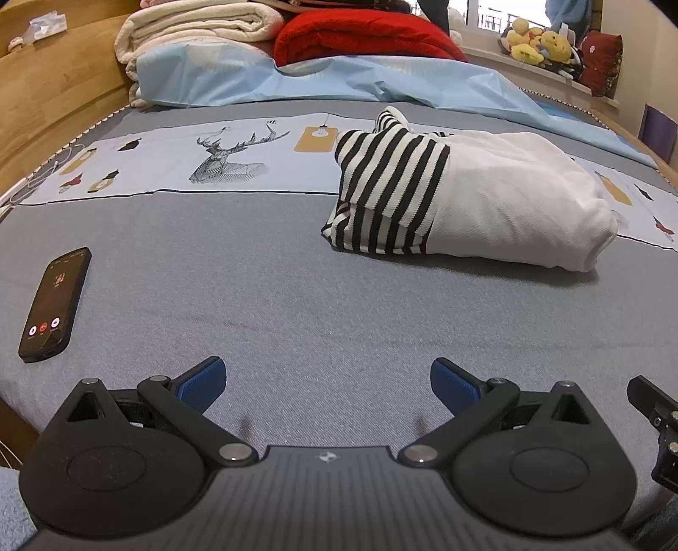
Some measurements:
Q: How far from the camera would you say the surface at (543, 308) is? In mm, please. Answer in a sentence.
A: The depth is 250 millimeters.
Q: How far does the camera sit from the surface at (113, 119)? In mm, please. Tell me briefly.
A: Estimated at 788 millimeters.
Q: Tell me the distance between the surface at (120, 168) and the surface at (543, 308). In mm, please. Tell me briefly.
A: About 708 millimeters.
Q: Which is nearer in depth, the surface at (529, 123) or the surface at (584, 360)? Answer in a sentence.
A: The surface at (584, 360) is nearer the lens.
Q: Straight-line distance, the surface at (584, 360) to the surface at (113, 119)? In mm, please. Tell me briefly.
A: Estimated: 1305 millimeters.
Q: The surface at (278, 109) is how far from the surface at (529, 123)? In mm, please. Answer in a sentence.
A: That's roughly 659 millimeters.
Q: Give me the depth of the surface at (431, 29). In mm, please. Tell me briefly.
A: 653 millimeters.
